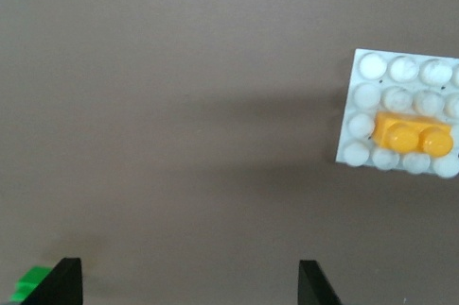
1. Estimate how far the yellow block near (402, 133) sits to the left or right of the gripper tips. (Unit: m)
right by 0.187 meters
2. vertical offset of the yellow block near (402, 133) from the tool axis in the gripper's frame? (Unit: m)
up by 0.042 meters
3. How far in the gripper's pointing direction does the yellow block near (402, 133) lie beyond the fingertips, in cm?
approximately 18.5 centimeters
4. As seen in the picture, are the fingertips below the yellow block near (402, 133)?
yes
